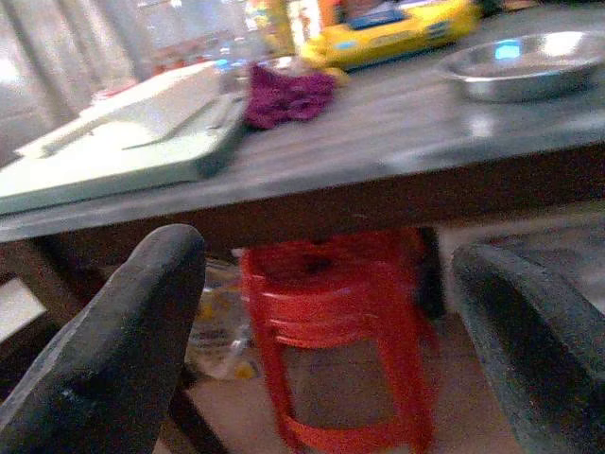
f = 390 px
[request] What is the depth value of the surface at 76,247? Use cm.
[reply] 41.6 cm.
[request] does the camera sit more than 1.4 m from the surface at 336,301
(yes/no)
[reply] No.
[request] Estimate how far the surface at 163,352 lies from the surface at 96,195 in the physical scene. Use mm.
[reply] 364 mm.
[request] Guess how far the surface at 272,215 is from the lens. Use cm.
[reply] 34.4 cm.
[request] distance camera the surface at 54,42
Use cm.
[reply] 88.8 cm.
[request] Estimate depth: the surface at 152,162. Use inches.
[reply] 14.8 in.
